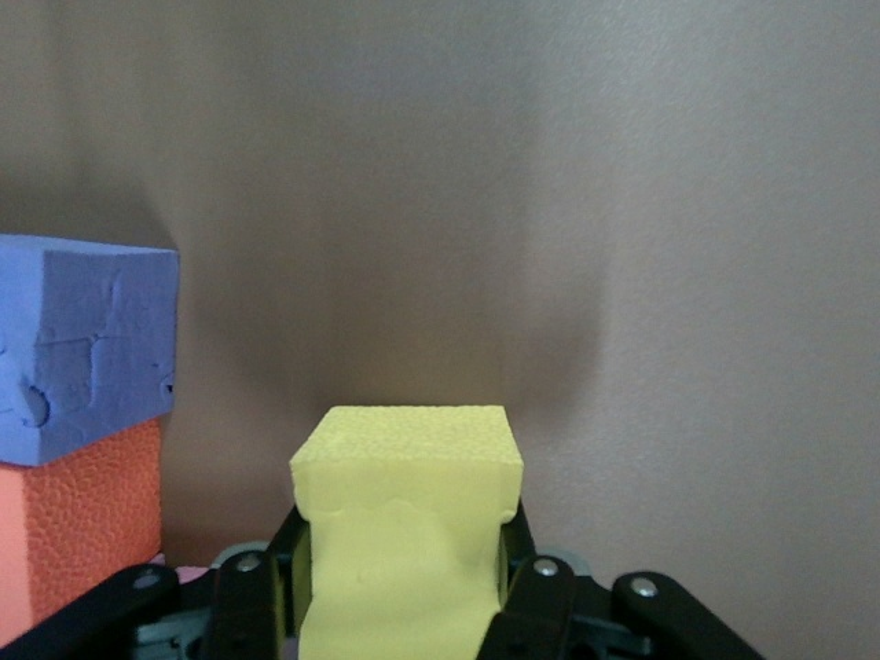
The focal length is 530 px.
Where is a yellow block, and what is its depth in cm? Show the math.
Location: (407, 491)
Edges: (311, 532), (498, 532)
Size in pixels = 498 − 311 = 187 px
Real size ≈ 4.7 cm
Depth = focal length × real size ÷ size in pixels = 530 × 4.7 ÷ 187 = 13.3 cm
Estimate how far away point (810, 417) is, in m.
0.174
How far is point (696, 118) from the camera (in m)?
0.166
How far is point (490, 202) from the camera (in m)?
0.178
